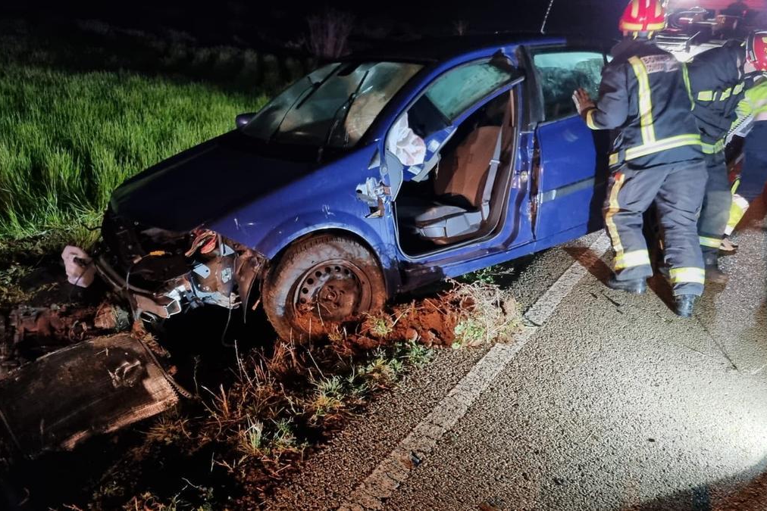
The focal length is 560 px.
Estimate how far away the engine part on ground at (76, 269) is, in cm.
338.3
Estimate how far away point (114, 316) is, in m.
3.459
